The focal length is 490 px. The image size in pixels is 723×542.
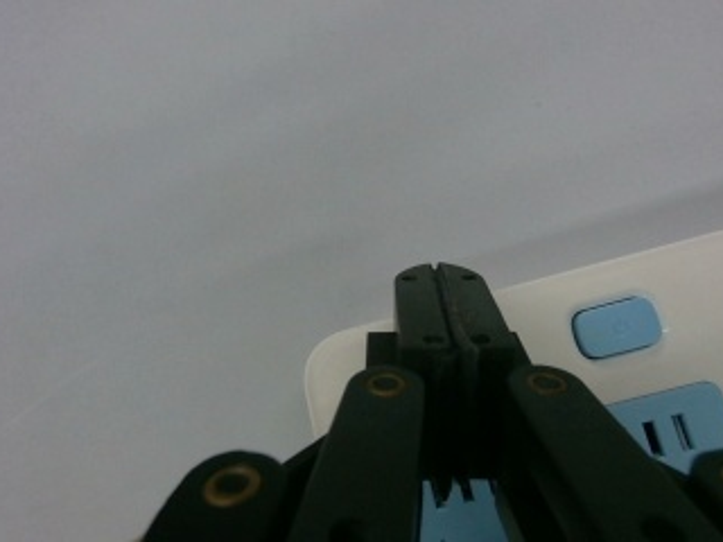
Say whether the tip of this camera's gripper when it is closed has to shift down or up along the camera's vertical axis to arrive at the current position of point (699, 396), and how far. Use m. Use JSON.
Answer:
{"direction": "down", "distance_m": 0.020}

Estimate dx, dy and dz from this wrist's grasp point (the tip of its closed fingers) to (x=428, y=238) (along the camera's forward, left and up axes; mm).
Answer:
(39, -3, 18)

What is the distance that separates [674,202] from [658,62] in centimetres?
4.7

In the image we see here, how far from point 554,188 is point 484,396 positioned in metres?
0.09

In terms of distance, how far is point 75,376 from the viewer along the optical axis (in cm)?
16.7

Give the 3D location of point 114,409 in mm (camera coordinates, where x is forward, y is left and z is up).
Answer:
(161, 79, -44)

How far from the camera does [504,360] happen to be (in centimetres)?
7.7

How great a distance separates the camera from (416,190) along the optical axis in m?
0.15

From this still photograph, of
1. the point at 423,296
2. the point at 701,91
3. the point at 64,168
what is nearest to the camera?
the point at 423,296

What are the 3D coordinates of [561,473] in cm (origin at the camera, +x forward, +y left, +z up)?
(5.4, -2.3, -2.3)

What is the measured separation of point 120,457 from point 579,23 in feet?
0.67

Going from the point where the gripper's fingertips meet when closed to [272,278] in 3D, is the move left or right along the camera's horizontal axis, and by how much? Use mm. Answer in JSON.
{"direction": "left", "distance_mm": 46}

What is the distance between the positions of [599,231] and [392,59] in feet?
0.29

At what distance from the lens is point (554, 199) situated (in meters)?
0.15

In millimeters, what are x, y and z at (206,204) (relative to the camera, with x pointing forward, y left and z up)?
(169, 52, 22)

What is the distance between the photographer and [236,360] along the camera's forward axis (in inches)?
6.16

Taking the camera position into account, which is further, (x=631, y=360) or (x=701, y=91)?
(x=701, y=91)

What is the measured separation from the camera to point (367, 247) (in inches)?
6.11

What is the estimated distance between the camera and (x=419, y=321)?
8.6 centimetres

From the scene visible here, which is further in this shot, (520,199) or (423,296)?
(520,199)

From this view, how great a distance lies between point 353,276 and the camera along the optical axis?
154 mm

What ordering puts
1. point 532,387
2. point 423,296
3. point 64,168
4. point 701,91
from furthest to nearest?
point 64,168
point 701,91
point 423,296
point 532,387

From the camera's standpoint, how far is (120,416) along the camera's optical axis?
0.16 m

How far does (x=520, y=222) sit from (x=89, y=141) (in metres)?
0.15

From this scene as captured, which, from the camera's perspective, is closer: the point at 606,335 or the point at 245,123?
the point at 606,335

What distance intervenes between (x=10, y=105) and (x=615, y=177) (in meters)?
0.22

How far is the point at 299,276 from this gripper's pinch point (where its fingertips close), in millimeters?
59
